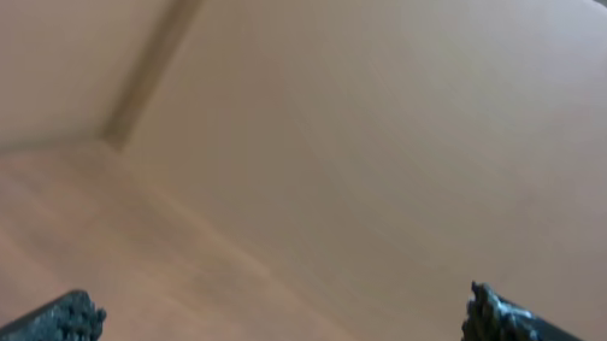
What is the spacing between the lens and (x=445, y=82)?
0.723m

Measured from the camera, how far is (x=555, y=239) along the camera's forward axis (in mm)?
731

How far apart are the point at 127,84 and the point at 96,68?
111mm

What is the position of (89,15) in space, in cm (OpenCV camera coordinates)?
(-37.0, -26.9, 65.6)

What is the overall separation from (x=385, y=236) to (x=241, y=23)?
52.0cm

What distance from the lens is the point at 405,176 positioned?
76.9cm

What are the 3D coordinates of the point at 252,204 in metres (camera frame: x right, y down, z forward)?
(-0.112, 0.073, 0.848)

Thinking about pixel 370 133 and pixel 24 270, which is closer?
pixel 24 270

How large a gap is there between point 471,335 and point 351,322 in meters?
0.805

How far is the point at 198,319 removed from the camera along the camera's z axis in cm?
60.0

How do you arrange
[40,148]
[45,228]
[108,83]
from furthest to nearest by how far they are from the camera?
[108,83], [40,148], [45,228]

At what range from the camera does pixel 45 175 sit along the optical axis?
2.169 feet

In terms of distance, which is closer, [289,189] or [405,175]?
[405,175]

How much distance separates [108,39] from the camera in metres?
0.734

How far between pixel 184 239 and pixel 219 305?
0.159 m

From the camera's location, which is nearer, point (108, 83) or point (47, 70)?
point (47, 70)

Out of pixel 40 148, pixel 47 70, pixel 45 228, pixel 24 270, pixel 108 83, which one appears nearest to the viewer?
pixel 24 270

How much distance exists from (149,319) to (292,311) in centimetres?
29.5

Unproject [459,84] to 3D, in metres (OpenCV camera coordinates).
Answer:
(0.281, -0.155, 0.719)

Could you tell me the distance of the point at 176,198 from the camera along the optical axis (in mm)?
852

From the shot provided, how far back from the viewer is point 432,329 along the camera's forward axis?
0.810 m

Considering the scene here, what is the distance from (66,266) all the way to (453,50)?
0.720 meters

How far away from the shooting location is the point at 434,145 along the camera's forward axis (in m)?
0.747
